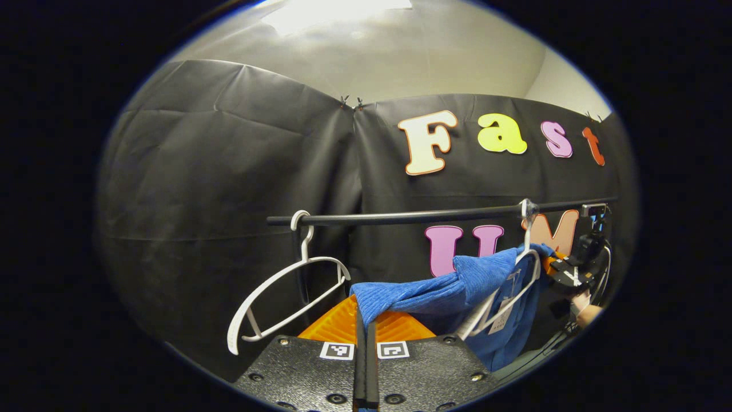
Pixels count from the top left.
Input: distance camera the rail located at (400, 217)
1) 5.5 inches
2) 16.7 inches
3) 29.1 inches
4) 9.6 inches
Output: 4
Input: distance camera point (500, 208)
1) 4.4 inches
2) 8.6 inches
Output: 2
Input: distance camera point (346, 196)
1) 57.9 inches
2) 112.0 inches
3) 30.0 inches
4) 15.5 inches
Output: 3
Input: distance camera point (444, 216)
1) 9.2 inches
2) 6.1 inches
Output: 1
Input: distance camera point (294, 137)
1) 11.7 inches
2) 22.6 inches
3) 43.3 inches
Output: 2
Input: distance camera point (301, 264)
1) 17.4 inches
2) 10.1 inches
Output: 2
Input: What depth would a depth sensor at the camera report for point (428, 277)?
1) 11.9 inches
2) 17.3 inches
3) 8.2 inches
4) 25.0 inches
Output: 4
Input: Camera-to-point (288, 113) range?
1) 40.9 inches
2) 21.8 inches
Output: 2
